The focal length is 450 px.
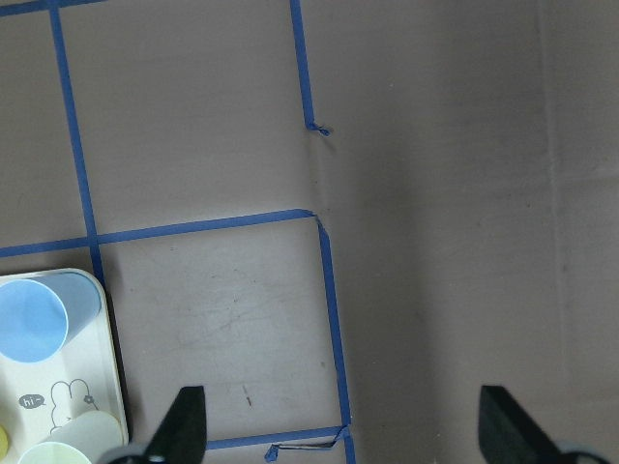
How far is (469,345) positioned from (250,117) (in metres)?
0.33

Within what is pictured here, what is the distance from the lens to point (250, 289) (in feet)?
1.55

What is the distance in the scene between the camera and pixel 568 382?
1.573 feet

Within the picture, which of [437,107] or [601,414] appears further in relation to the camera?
[601,414]

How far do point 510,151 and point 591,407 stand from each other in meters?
0.29

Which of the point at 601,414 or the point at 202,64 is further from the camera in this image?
the point at 601,414

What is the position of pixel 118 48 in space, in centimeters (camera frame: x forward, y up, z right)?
(44.9, 18.6, -19.4)

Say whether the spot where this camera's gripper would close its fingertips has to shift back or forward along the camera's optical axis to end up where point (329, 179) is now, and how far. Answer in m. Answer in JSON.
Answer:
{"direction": "forward", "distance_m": 0.300}

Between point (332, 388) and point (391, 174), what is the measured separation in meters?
0.23

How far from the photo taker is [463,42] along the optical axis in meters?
0.45

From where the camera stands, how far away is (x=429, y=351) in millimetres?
477

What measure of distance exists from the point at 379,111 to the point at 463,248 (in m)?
0.17

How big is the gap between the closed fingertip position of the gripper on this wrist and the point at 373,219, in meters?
0.32

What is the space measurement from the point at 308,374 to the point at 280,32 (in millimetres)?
354

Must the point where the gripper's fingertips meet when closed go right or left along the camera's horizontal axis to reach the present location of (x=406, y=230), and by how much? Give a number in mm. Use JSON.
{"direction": "right", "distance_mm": 86}

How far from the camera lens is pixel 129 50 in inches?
17.68

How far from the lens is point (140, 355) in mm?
482

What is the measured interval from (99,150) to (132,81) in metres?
0.08

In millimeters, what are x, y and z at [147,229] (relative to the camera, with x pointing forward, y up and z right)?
(468, 5, -171)

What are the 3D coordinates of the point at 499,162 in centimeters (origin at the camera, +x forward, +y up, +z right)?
(45.7, 7.3, 19.1)

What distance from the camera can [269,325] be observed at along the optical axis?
18.74 inches

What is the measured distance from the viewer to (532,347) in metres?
0.48

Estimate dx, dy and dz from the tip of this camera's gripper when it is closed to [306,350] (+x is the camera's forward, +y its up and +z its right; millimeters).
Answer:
(318, -67, -19)

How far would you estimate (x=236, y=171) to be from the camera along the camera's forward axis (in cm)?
46.0
